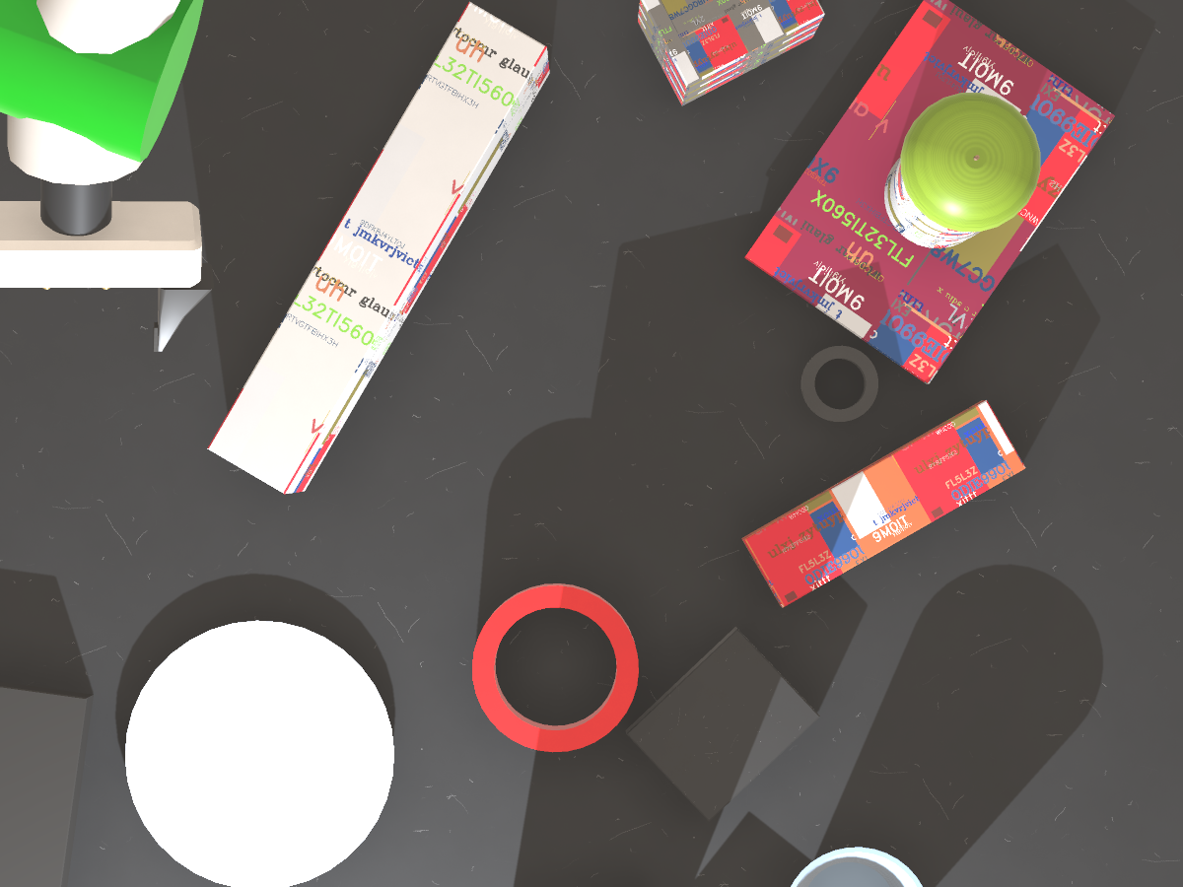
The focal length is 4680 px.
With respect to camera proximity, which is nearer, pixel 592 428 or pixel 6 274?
pixel 6 274

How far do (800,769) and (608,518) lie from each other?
7.79 inches

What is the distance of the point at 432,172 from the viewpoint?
9.010 feet

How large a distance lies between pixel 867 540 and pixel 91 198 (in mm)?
546

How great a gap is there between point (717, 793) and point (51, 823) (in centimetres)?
41.2

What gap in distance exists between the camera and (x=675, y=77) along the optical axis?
284.5cm

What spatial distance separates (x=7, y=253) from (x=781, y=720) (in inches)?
22.66

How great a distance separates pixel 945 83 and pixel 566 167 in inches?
9.57

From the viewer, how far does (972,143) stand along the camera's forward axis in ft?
8.535

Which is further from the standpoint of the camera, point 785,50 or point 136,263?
point 785,50

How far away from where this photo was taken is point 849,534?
2.898m

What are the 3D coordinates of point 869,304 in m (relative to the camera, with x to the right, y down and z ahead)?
(0.173, -0.087, 2.918)

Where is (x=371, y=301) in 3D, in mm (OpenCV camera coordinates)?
(-129, -84, 2746)

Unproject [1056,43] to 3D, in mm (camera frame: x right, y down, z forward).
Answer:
(292, -251, 2939)

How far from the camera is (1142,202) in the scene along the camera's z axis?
293.9 centimetres

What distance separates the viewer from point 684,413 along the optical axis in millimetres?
2938

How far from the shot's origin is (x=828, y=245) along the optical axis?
291.8cm

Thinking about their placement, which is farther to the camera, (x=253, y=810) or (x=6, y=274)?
(x=253, y=810)

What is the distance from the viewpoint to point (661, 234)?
293.9 cm

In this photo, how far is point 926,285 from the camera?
2.918 metres

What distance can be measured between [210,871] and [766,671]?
1.212 ft
